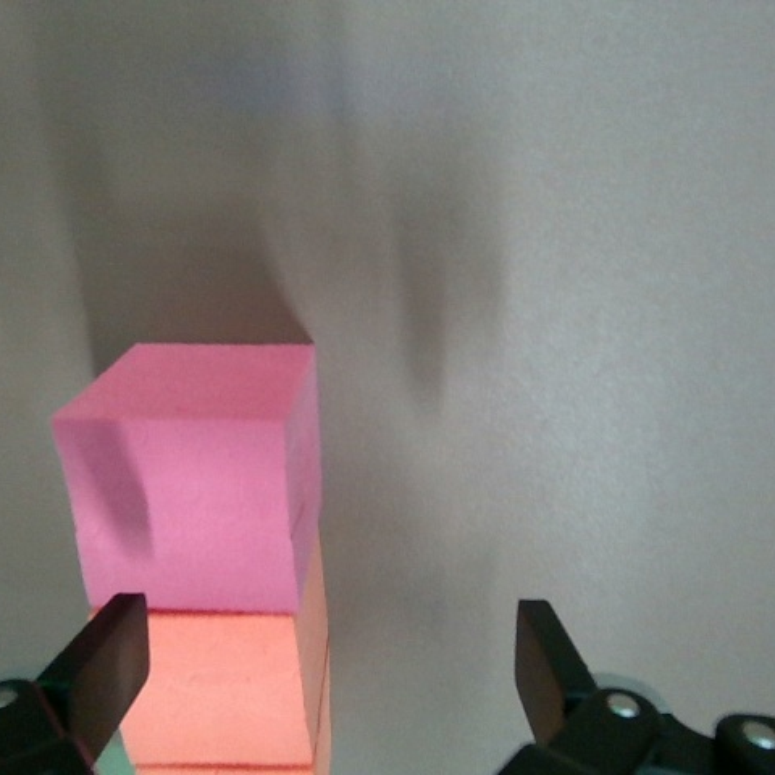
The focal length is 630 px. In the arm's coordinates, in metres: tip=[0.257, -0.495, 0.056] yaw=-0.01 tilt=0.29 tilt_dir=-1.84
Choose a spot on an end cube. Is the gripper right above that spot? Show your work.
End cube: pixel (191, 478)
Going straight down, the gripper lands at: (357, 502)
Gap right in the picture ≈ -0.035 m
Gap up in the picture ≈ 0.043 m
Picture right, in the arm's axes = (cos(yaw), sin(yaw)) = (cos(-0.01), sin(-0.01)) = (1.000, -0.010)
Picture up, in the arm's axes = (-sin(yaw), cos(yaw)) = (0.010, 1.000)
Move = gap right × picture right + gap up × picture up = -0.035 × (1.000, -0.010) + 0.043 × (0.010, 1.000) = (-0.035, 0.043) m
New position = tip + move = (0.257, -0.495) + (-0.035, 0.043) = (0.222, -0.452) m
Distance to move = √((-0.035)² + 0.043²) = 0.055 m
Lined up (within 0.02 m)? 0.055 ≥ 0.02, so no
